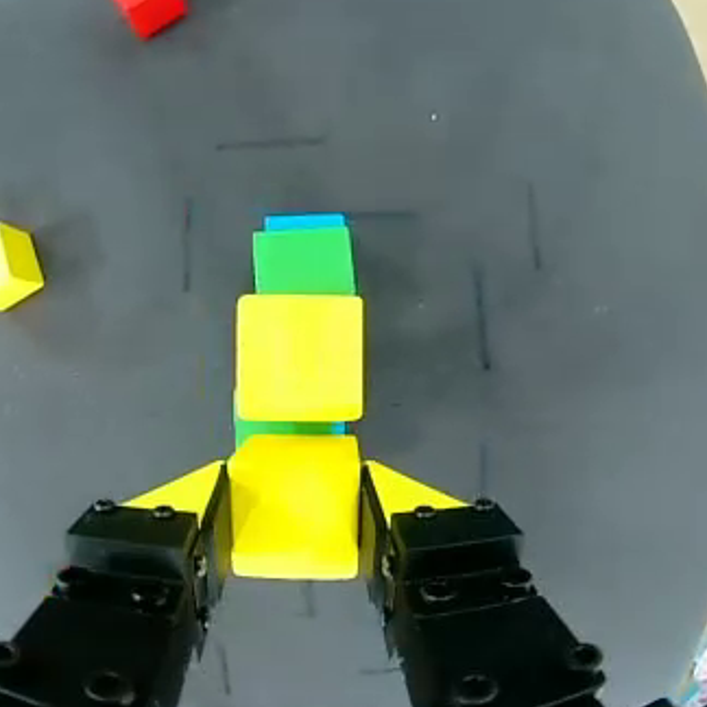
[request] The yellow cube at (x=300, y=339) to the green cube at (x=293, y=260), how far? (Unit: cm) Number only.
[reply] 4.0
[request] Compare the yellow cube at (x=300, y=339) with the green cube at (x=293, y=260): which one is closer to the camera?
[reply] yellow cube
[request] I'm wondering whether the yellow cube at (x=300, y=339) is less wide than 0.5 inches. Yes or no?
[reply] no
